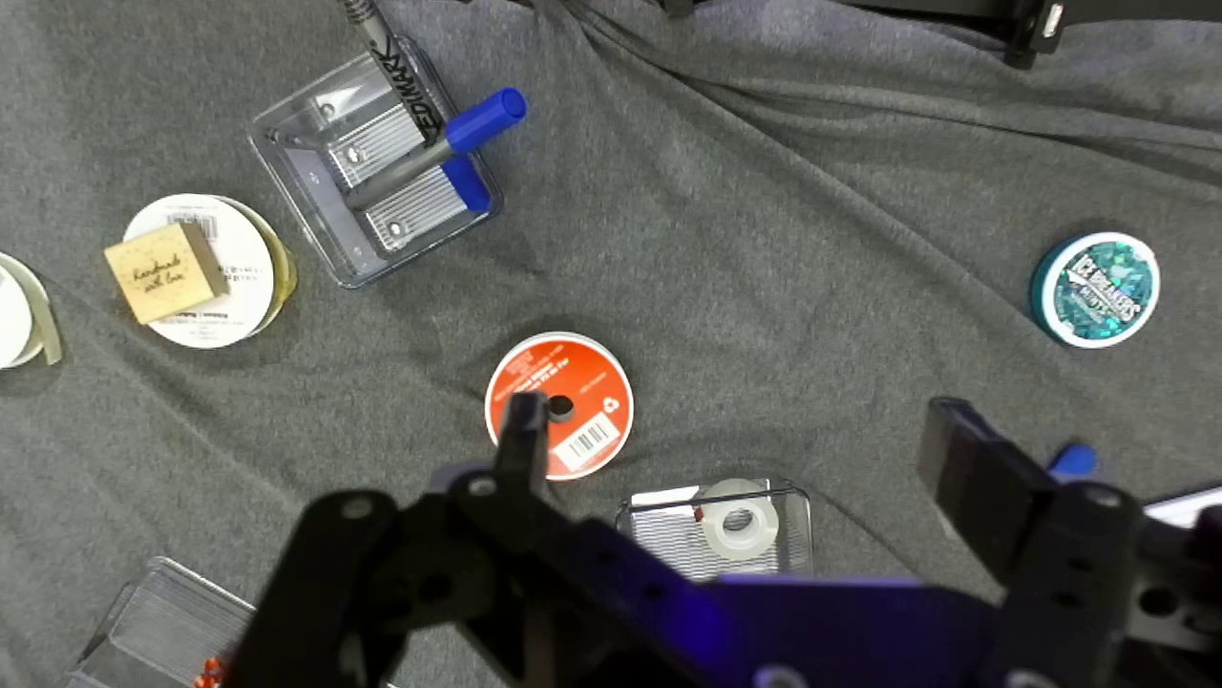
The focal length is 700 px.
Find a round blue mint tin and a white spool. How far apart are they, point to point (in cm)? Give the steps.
Round blue mint tin: pixel (1096, 278), depth ~ 48.0 cm
White spool: pixel (745, 543), depth ~ 50.9 cm
Difference across the image ~ 30.2 cm
Depth difference = 50.9 - 48.0 = 2.9 cm
Distance = sqrt(difference across the image**2 + depth difference**2) = sqrt(30.2**2 + 2.9**2) = 30.3 cm
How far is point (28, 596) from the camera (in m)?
0.523
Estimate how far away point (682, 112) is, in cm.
46.8
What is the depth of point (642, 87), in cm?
46.3
